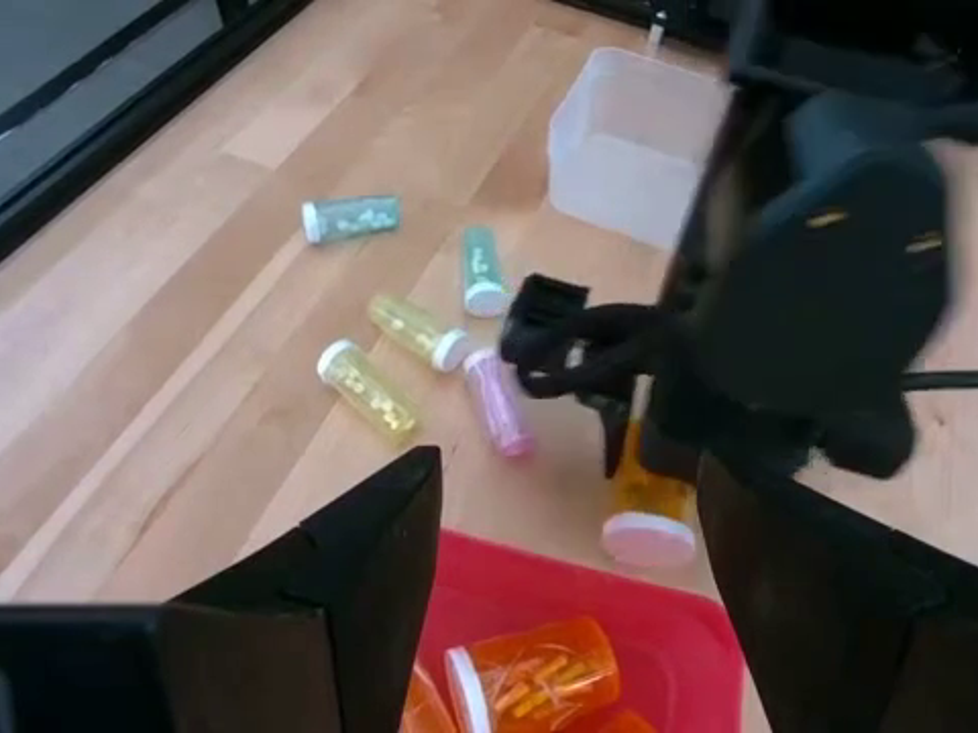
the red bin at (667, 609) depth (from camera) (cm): 28.9
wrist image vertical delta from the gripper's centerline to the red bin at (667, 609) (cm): down 14.1
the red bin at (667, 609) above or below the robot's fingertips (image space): below
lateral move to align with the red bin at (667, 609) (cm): right 6.0
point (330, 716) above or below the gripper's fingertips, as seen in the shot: below
